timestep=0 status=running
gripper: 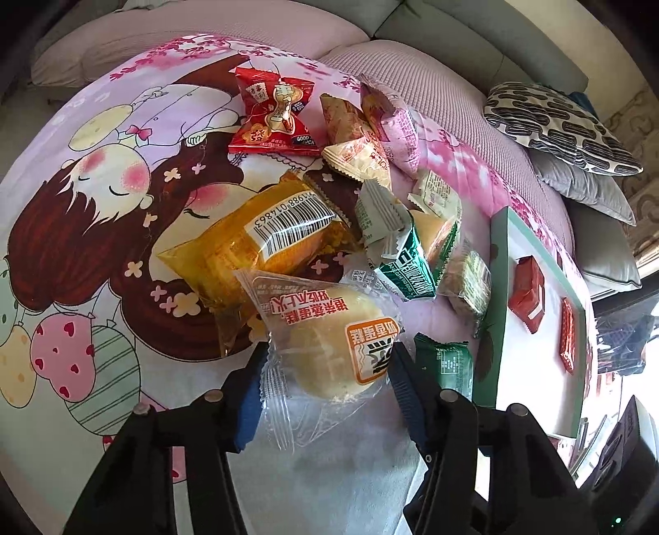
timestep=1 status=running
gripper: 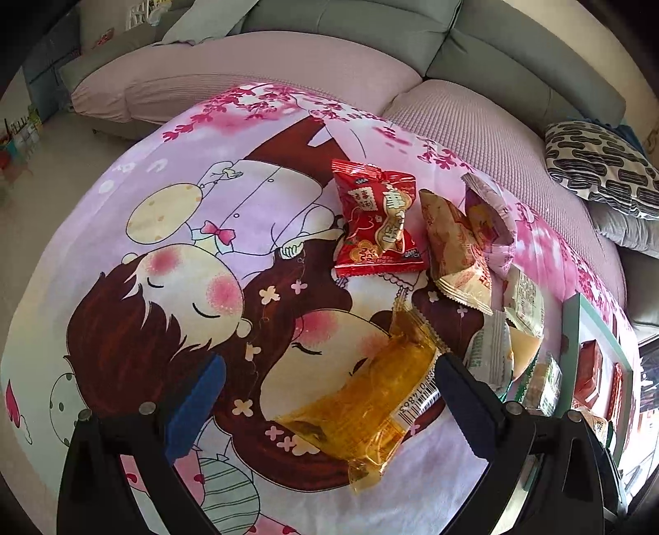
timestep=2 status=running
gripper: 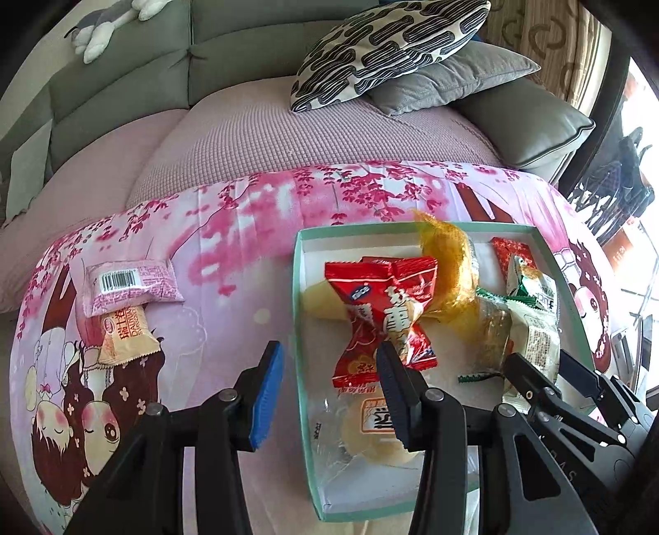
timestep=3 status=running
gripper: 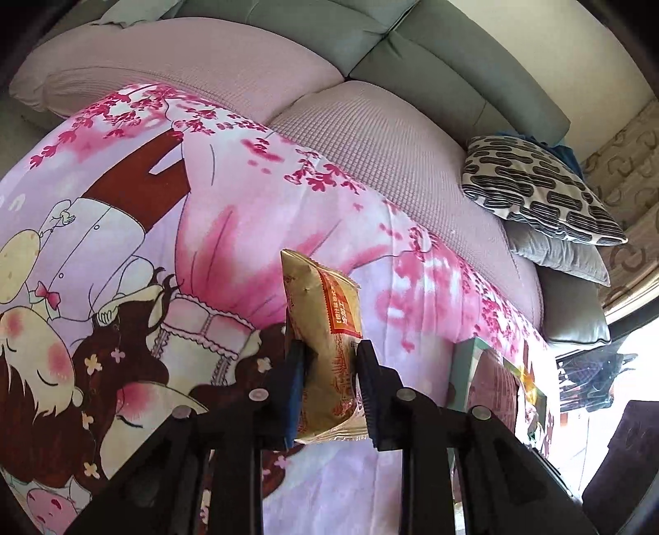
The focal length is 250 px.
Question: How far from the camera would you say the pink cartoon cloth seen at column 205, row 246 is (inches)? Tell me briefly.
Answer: Depth: 6.5 inches.

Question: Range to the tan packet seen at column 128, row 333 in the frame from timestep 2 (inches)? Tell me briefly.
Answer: It's roughly 6.5 inches from the lens.

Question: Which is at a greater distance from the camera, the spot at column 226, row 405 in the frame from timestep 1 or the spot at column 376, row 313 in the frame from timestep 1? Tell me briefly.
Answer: The spot at column 376, row 313 in the frame from timestep 1 is further away.

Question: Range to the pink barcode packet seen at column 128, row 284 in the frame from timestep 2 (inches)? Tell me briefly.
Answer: Around 6.4 inches.

